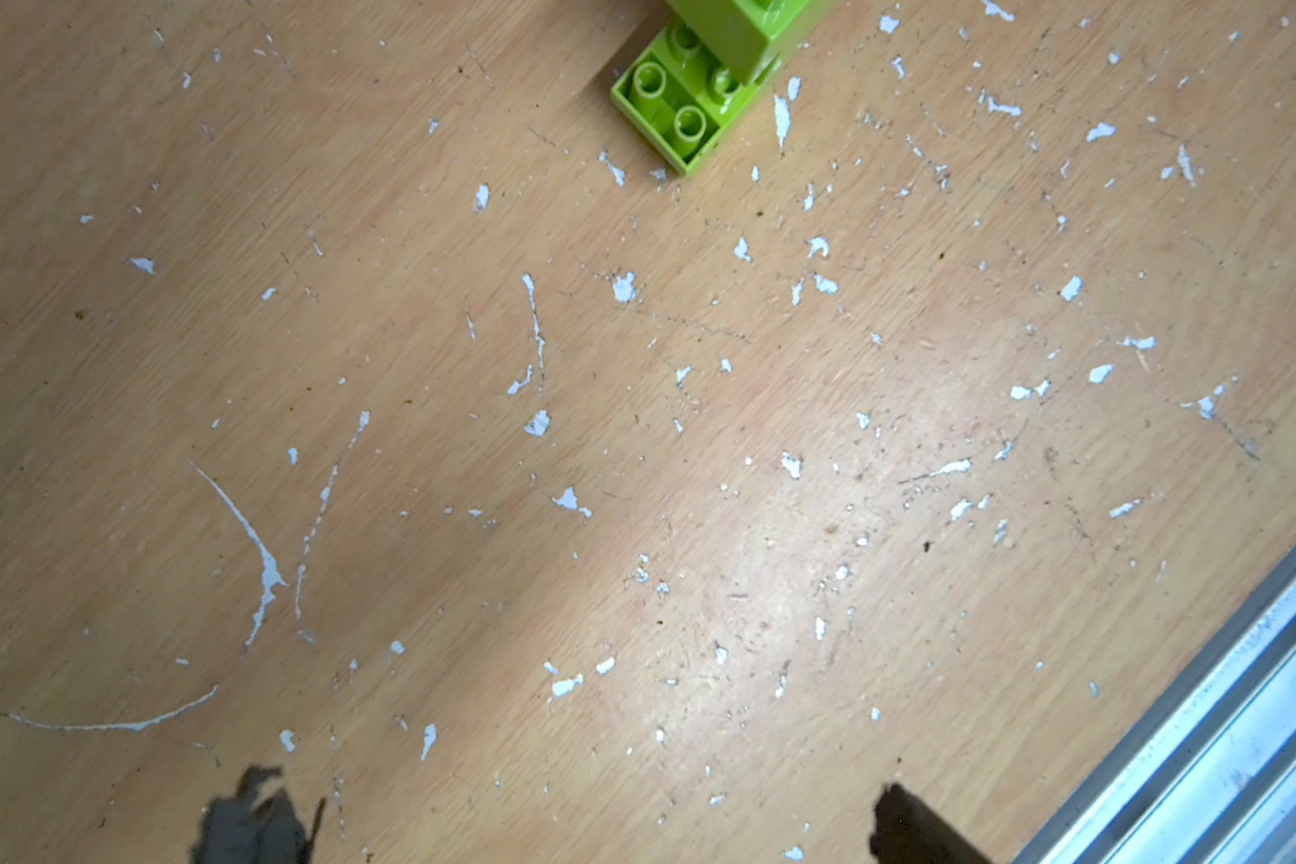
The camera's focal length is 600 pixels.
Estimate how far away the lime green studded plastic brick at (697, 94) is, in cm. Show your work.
Real size: about 3.3 cm
Edges: (645, 49), (732, 125)
Size in the image = sqrt((732 - 645)^2 + (125 - 49)^2) = 116 px
Distance from the camera = focal length * real size / size in the image = 600 * 3.3 / 116 = 17.1 cm
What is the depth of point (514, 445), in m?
0.20
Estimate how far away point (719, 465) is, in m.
0.20
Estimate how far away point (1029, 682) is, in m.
0.21
